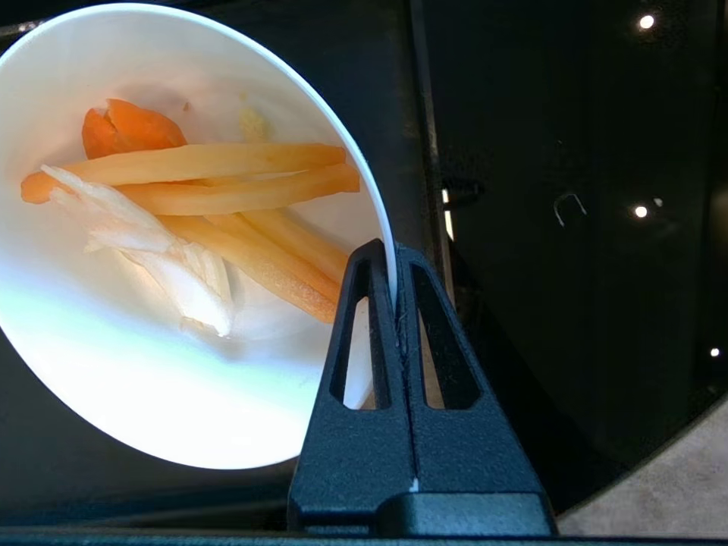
the point at <464, 36> camera depth = 19.8 cm
distant one of the point at <639, 204>, the point at <145, 145> = the point at <639, 204>
the point at <222, 102> camera distance = 14.3 cm
